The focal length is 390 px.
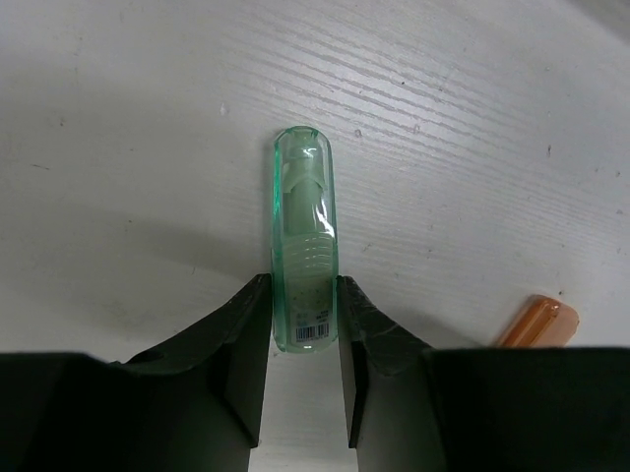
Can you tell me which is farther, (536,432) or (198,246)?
(198,246)

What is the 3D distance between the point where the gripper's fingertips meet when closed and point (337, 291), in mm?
16

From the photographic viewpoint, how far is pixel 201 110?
5.03 inches

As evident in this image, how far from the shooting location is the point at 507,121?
158 mm

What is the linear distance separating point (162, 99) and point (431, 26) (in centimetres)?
9.9

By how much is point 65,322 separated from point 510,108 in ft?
0.62

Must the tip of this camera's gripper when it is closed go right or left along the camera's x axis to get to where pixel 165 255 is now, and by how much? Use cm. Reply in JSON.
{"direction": "left", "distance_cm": 4.8}

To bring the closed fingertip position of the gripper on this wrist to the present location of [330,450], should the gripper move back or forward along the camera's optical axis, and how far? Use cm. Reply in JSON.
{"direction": "forward", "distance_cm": 3.0}

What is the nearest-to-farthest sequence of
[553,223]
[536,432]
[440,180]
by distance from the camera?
[536,432], [440,180], [553,223]

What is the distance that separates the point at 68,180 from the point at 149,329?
59mm

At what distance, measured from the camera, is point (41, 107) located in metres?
0.12

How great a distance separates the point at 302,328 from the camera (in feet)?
0.48

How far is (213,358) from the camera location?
0.231ft

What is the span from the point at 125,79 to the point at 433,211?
12.2 centimetres

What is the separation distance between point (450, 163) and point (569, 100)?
6.1 centimetres

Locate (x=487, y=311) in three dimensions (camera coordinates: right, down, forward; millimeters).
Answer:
(81, 33, 182)

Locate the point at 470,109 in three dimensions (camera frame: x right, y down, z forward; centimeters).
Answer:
(6.1, -5.3, 15.2)

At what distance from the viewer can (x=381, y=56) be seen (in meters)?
0.14

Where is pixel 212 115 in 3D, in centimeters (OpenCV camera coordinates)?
(-3.5, -4.2, 12.9)

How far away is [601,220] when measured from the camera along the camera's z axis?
18.5cm

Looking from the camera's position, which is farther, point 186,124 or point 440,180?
point 440,180

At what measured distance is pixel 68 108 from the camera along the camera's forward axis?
0.12m

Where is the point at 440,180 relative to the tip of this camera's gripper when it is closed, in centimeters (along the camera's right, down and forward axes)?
(5.6, -4.1, 0.8)

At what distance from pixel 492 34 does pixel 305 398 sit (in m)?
0.17

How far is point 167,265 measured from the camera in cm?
13.8

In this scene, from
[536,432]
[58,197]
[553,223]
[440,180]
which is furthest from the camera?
[553,223]
